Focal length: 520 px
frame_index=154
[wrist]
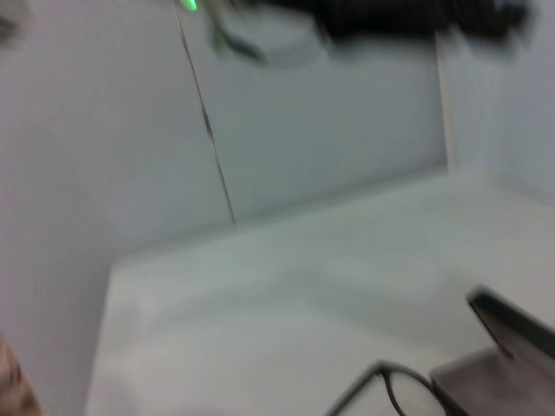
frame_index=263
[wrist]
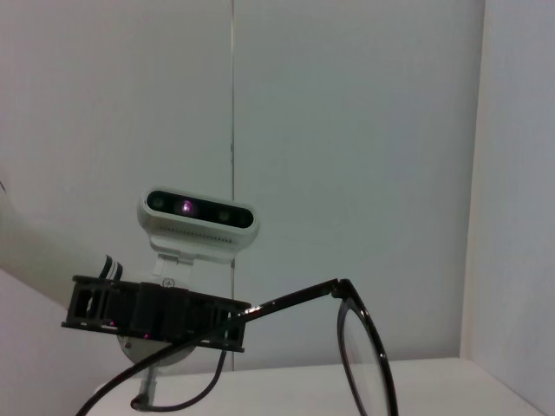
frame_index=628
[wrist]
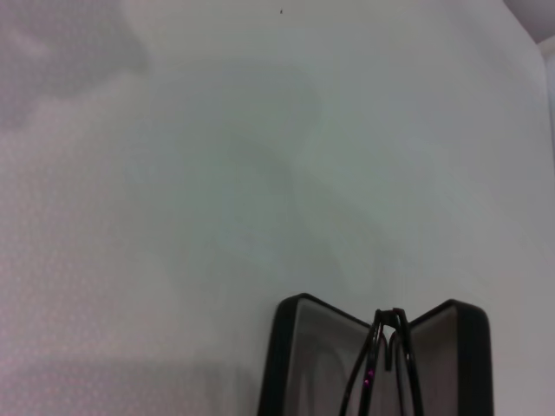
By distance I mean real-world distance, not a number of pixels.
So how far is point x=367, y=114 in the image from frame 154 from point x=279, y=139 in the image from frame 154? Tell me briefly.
About 14.1 cm.
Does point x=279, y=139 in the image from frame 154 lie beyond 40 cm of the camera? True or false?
true
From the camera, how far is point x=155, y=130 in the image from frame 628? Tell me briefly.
Estimated at 21.5 cm.
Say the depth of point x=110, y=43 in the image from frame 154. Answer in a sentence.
It's roughly 69.1 cm from the lens.
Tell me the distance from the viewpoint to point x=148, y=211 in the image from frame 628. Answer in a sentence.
Its depth is about 20.2 cm.
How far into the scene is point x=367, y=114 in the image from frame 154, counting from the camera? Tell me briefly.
Approximately 80.1 cm.
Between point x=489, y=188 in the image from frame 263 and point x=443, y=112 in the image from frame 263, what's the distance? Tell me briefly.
About 12.8 cm, straight-line.
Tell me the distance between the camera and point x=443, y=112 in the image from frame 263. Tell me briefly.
About 76.6 cm.
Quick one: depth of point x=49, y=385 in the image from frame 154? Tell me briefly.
Depth: 82.1 cm.
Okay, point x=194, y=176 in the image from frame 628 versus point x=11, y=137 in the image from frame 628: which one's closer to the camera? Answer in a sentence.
The closer one is point x=11, y=137 in the image from frame 628.
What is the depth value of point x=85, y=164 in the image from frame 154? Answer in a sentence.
I'd estimate 73.1 cm.
